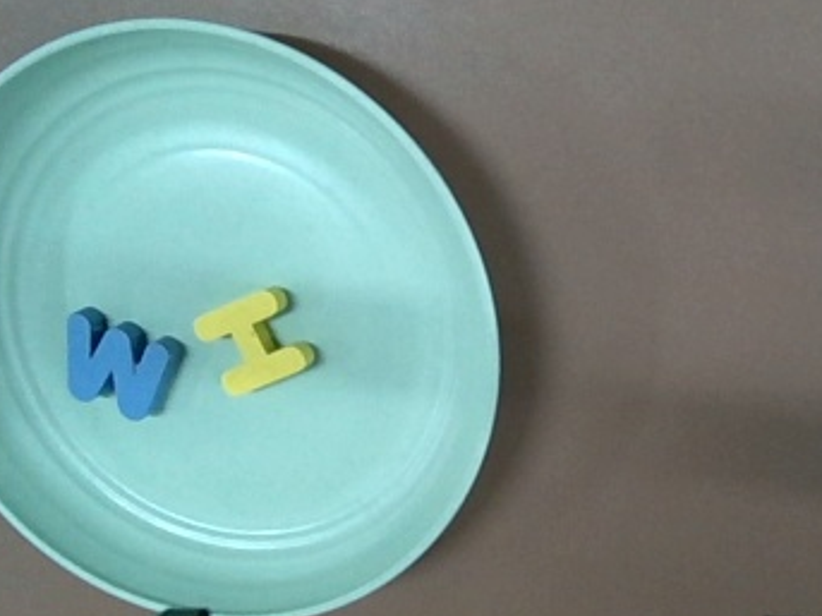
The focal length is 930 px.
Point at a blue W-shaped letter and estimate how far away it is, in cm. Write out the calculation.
Location: (111, 360)
Opposite edges: (68, 347), (169, 385)
Span in pixels = √((169 − 68)² + (385 − 347)²) = 108 px
Physical span ≈ 3.8 cm
Depth = focal length × physical span ÷ span in pixels = 930 × 3.8 ÷ 108 = 32.7 cm
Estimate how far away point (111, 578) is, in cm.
32.4
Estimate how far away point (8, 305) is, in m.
0.319
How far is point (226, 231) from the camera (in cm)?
30.6
